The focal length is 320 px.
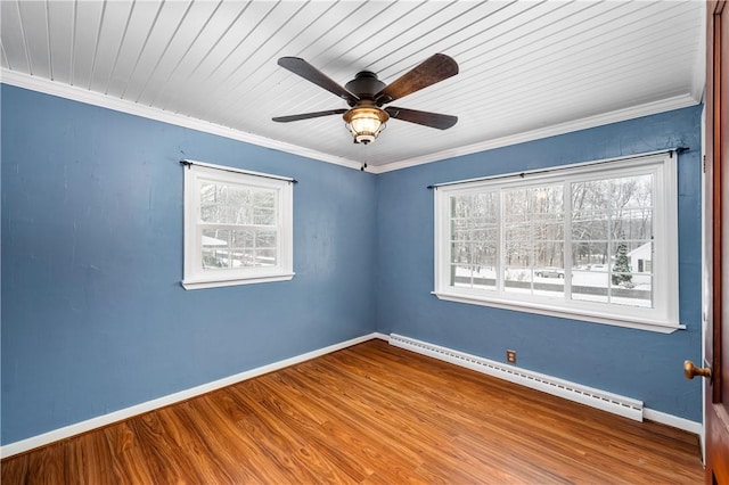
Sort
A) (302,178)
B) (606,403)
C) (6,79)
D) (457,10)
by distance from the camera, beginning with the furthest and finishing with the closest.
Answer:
(302,178) → (606,403) → (6,79) → (457,10)

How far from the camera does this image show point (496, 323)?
3.24 metres

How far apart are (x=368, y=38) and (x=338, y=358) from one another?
3.17 m

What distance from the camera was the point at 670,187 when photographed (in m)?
2.33

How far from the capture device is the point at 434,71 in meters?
1.43

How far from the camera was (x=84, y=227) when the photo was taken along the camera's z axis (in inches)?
88.6

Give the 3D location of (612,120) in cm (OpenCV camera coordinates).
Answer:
(200, -99, 256)

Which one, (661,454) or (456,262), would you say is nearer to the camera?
(661,454)

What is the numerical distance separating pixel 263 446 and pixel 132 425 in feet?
3.48

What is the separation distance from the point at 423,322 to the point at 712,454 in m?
2.97

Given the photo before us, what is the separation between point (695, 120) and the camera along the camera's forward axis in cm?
225

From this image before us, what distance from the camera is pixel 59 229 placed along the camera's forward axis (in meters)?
2.16

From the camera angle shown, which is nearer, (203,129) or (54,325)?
(54,325)

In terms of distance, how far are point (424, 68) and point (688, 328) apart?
2623 millimetres

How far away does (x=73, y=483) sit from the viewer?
179 centimetres

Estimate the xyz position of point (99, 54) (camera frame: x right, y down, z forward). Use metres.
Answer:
(-1.51, -1.08, 1.81)

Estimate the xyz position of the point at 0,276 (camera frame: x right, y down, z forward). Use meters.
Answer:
(-2.27, 0.21, 1.97)

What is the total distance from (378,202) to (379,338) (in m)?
1.89

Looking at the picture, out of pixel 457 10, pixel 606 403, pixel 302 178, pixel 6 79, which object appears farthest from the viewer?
pixel 302 178

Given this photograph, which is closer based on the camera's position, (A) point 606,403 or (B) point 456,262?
(A) point 606,403

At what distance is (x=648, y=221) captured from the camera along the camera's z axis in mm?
2473

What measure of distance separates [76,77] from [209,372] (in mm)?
2436

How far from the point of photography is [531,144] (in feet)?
9.94
